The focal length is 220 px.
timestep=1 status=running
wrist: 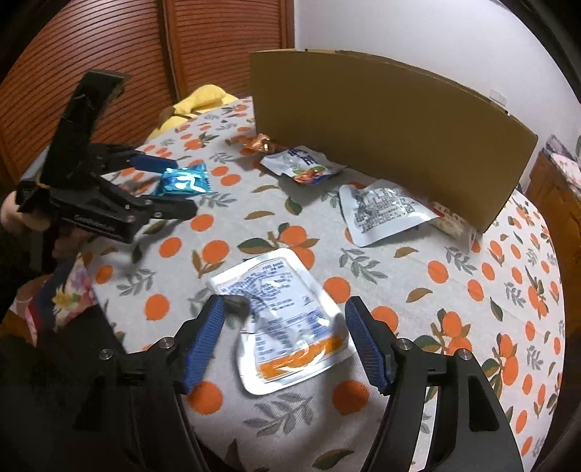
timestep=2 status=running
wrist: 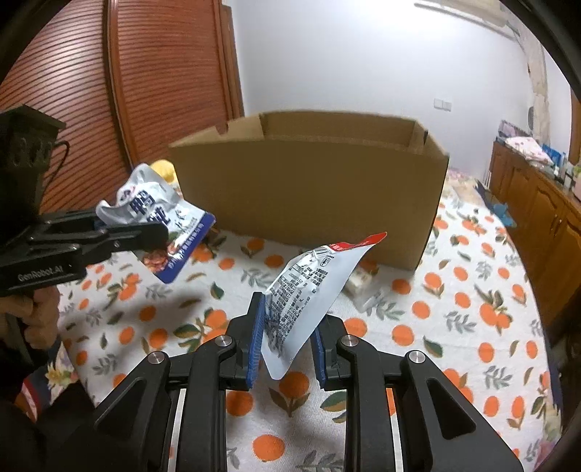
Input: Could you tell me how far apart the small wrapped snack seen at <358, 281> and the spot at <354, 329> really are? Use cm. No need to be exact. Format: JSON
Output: {"value_cm": 4}
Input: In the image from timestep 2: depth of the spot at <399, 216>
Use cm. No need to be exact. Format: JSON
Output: {"value_cm": 17}
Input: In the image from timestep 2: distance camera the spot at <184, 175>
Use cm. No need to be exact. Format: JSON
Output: {"value_cm": 26}
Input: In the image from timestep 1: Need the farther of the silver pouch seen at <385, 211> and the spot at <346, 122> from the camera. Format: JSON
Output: {"value": "spot at <346, 122>"}
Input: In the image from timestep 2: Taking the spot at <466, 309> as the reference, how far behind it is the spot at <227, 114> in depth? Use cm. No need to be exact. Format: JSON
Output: {"value_cm": 100}
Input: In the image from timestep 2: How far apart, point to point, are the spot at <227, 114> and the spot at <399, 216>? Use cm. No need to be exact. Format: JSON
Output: {"value_cm": 130}
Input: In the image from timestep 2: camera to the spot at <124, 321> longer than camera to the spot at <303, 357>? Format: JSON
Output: {"value": true}
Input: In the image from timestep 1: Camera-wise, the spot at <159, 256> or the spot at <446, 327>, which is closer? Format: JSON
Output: {"value": "spot at <446, 327>"}
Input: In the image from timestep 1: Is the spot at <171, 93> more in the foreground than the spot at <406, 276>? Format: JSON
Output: {"value": false}
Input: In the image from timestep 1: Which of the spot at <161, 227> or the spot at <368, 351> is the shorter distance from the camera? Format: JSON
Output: {"value": "spot at <368, 351>"}
